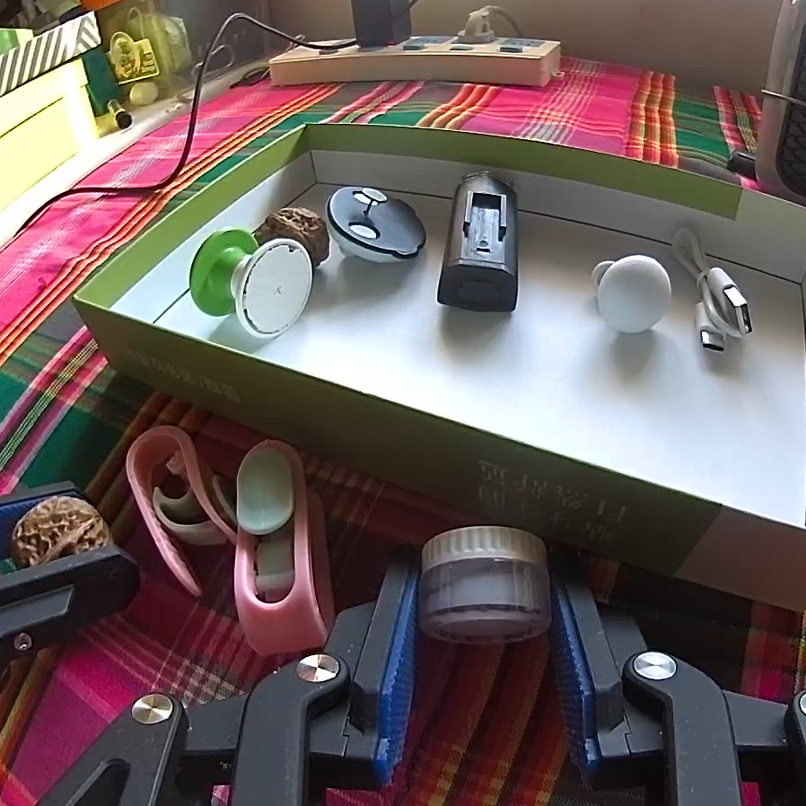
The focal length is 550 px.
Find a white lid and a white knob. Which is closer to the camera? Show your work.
White lid: at (459, 544), depth ~ 10.6 cm
White knob: at (634, 289), depth ~ 16.5 cm
Depths: 10.6 < 16.5
Closer: white lid
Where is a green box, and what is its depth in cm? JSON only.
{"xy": [729, 471], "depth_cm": 14.4}
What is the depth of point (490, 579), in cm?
10.2
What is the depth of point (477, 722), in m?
0.107
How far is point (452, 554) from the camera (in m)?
0.105
